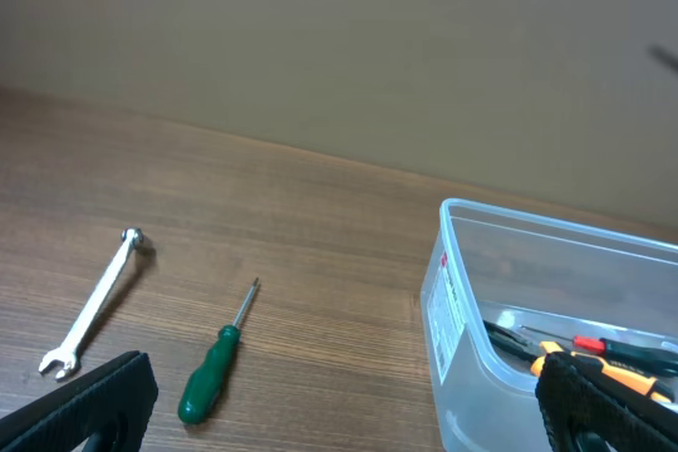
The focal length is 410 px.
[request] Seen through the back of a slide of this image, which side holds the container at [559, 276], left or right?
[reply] left
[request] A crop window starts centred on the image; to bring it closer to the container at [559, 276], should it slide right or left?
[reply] right
